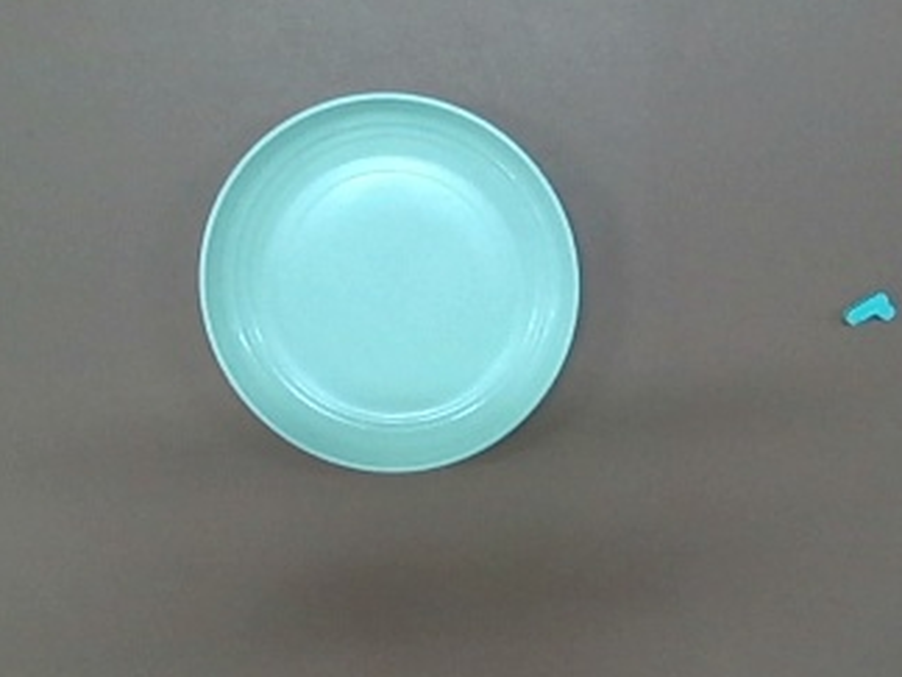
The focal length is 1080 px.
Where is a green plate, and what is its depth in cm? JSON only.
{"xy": [388, 252], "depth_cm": 58.0}
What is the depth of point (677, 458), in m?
0.619
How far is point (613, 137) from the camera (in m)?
0.574
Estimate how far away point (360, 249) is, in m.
0.579
